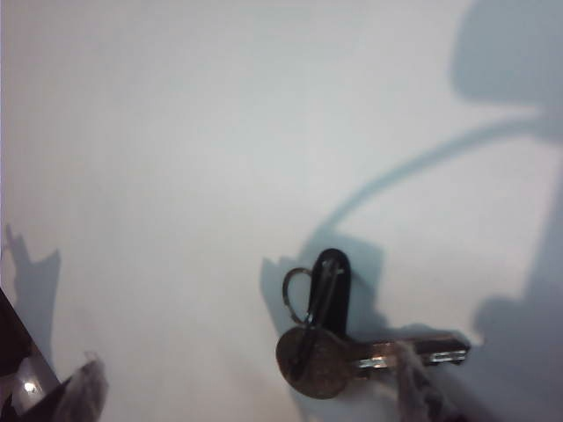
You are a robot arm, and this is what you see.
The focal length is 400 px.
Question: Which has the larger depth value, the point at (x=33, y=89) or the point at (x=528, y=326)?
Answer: The point at (x=33, y=89), by depth.

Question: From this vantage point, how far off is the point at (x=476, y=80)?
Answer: The camera is 0.099 metres from the point at (x=476, y=80).

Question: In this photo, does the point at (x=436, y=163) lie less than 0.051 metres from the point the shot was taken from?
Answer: Nope

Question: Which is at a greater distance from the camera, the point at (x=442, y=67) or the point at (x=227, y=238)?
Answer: The point at (x=227, y=238).

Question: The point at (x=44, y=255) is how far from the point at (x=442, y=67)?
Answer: Just about 0.338 metres.

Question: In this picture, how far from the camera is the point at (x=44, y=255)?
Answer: Its depth is about 0.331 metres.

